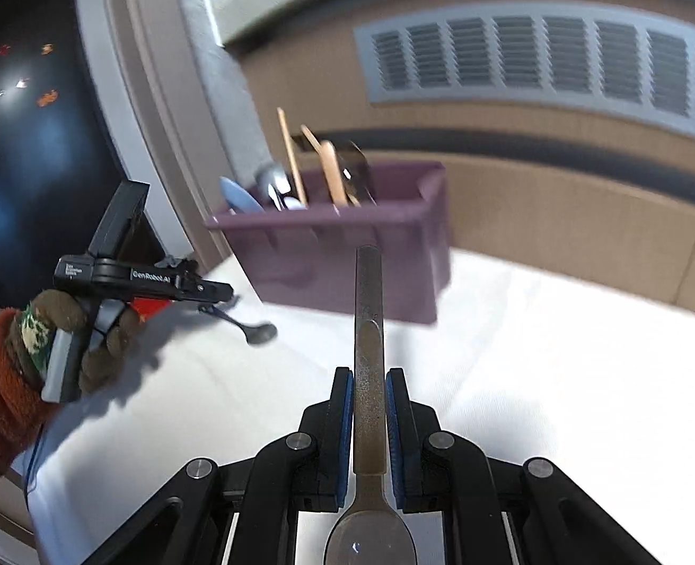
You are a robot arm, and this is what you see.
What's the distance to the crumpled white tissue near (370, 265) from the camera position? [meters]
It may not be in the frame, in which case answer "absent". absent
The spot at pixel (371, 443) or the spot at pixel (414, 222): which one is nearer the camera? the spot at pixel (371, 443)
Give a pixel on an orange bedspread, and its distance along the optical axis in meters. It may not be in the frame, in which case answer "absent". absent
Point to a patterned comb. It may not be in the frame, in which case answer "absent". absent
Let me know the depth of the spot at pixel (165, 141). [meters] 0.353 metres
